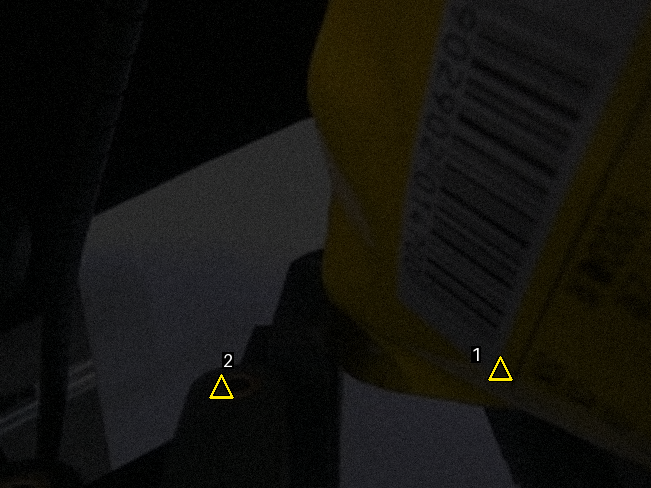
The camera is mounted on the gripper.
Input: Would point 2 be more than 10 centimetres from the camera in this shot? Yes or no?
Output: No
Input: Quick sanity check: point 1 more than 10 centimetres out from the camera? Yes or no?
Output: No
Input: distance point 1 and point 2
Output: Straight line: 3.6 centimetres.
